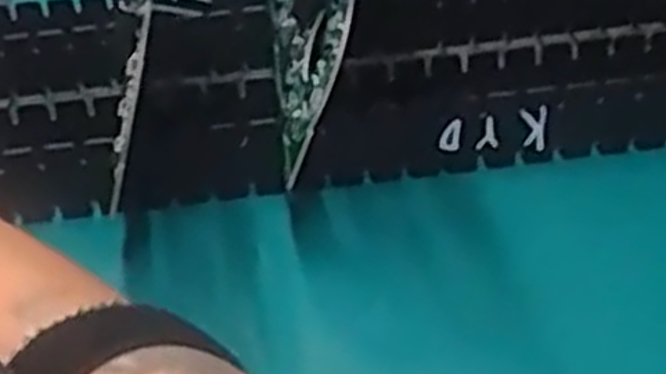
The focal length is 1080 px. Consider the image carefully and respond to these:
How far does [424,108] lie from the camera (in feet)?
1.357

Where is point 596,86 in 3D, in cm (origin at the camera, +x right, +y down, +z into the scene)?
(10.1, -3.9, 41.2)

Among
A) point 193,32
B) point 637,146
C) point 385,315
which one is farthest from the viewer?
point 193,32

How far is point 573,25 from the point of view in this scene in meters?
0.491

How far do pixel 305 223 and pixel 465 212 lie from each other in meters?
0.061

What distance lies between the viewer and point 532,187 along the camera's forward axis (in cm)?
42.0

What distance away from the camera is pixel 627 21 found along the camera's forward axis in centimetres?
48.3

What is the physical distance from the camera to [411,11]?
49.6 centimetres

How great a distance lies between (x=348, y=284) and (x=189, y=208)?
75mm

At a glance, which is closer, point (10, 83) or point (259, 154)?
point (259, 154)

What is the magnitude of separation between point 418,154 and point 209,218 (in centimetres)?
8.5

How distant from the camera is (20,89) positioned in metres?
0.488

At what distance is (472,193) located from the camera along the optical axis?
41.4 centimetres

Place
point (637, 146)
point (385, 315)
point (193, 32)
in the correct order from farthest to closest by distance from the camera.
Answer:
point (193, 32), point (637, 146), point (385, 315)

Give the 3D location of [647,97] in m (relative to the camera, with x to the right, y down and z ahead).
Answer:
(0.122, -0.035, 0.416)

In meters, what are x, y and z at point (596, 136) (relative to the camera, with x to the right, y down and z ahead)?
(0.105, -0.020, 0.427)

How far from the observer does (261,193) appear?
421 mm

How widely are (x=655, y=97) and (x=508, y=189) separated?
6.7 cm

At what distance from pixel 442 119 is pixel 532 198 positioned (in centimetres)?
4.6

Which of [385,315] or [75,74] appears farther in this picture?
[75,74]

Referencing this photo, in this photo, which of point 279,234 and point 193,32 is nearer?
point 279,234

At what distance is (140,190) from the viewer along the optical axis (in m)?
0.425

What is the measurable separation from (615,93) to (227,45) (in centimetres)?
16.9
